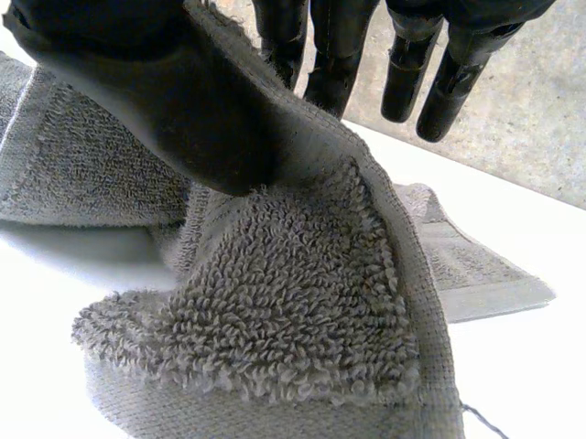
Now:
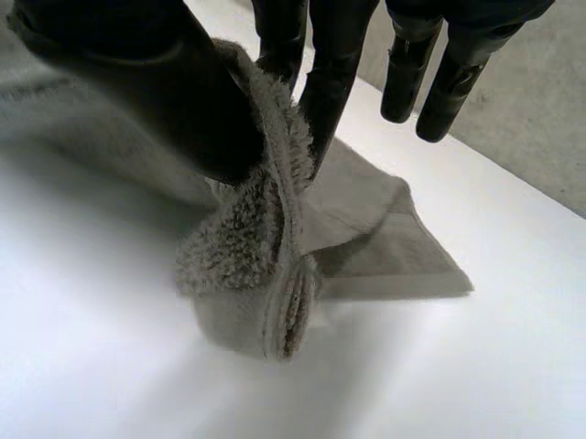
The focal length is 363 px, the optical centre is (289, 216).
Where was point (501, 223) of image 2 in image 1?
[520, 228]
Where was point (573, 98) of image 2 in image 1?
[547, 95]
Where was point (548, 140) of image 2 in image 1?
[533, 140]
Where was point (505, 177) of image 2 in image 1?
[501, 184]
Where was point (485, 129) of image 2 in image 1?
[466, 141]
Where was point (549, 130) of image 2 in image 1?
[532, 130]
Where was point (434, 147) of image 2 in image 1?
[422, 165]
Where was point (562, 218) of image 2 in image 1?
[571, 214]
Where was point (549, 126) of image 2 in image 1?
[531, 126]
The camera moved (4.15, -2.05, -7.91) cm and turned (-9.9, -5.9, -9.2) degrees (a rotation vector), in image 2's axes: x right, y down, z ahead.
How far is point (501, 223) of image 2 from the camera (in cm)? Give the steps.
Match in image 1: (520, 228)
Lens distortion: small
With the camera's turn undone = (520, 228) rotated by (9.9, 5.9, 9.2) degrees = (576, 207)
Shift in x = 576 - 501 = 75 px
Pixels from centre = 576 - 289 = 287 px
Depth = (focal length * move right - pixels from centre * move ahead) / shift = (363 * 4.15 - 287 * (-7.91)) / 75 = (1506.45 - (-2270.17)) / 75 = 3776.62 / 75 = 50.4 cm
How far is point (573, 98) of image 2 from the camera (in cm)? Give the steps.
Match in image 1: (547, 95)
Lens distortion: small
With the camera's turn undone = (547, 95) rotated by (9.9, 5.9, 9.2) degrees = (654, 60)
Shift in x = 654 - 573 = 81 px
Pixels from centre = 654 - 289 = 365 px
Depth = (focal length * move right - pixels from centre * move ahead) / shift = (363 * 4.15 - 365 * (-7.91)) / 81 = (1506.45 - (-2887.15)) / 81 = 4393.6 / 81 = 54.2 cm
